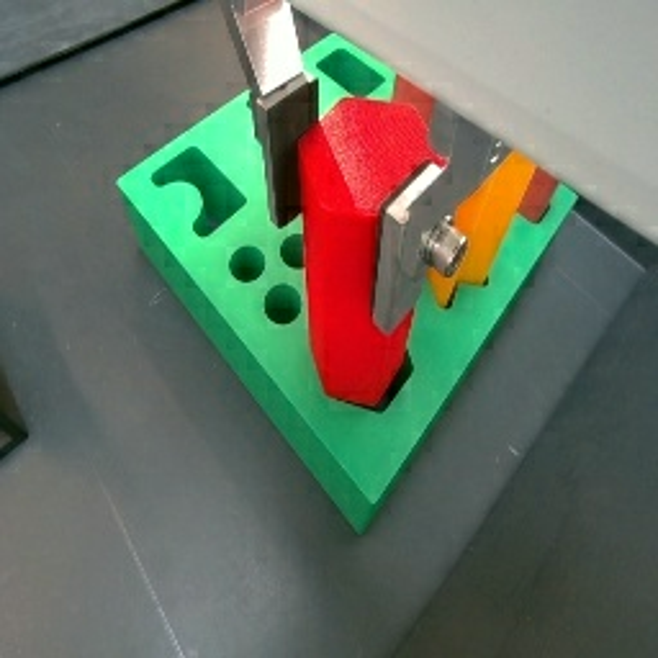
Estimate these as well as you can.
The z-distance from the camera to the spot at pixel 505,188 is 193 mm.
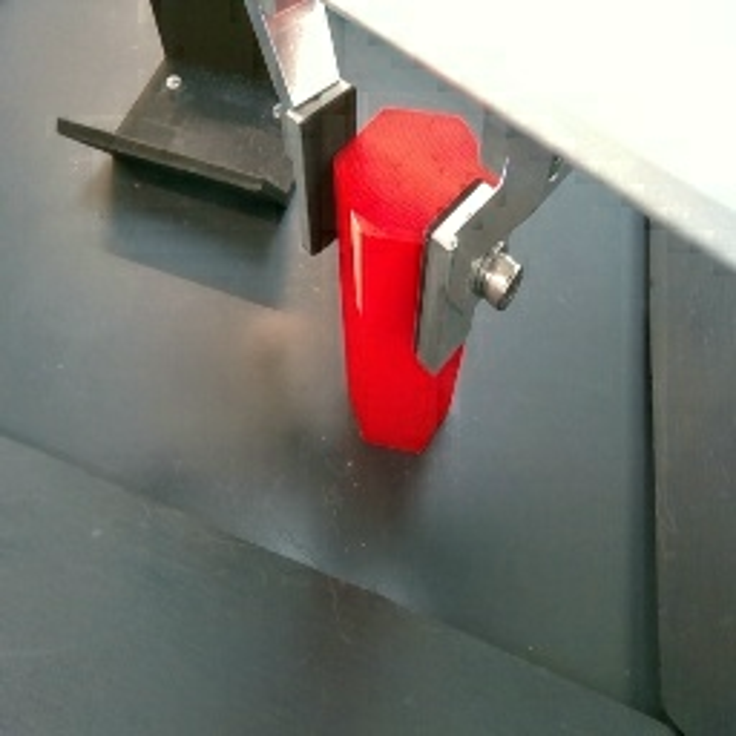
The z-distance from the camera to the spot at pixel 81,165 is 280 mm.
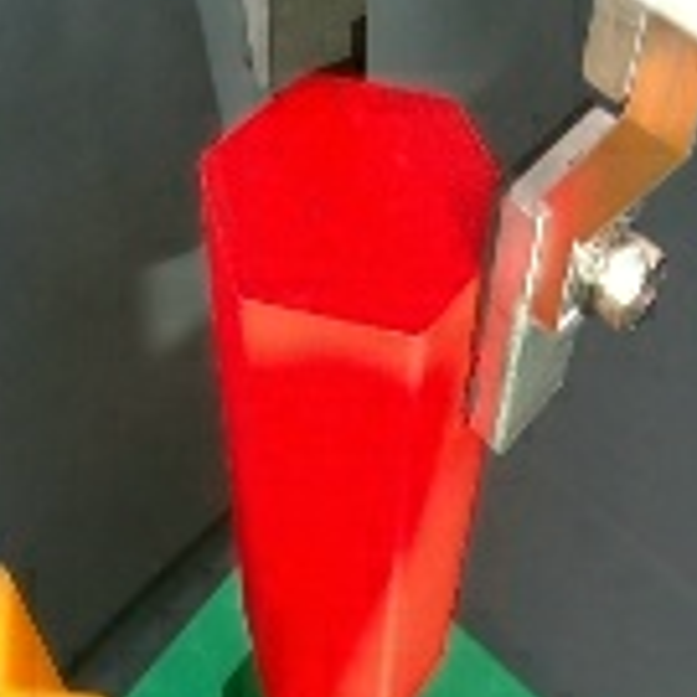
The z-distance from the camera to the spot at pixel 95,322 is 299 mm.
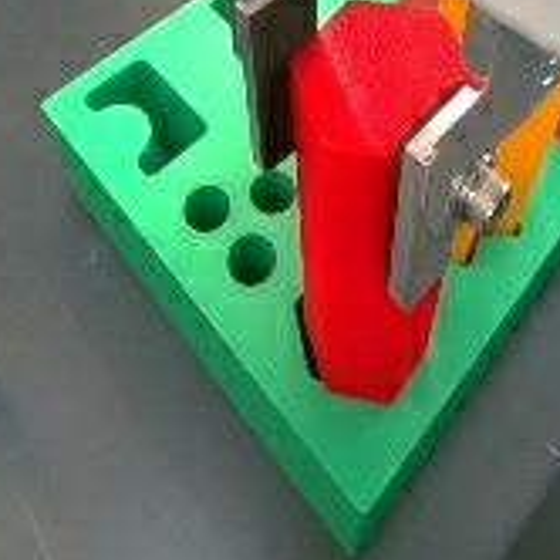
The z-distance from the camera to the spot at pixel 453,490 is 238 mm.
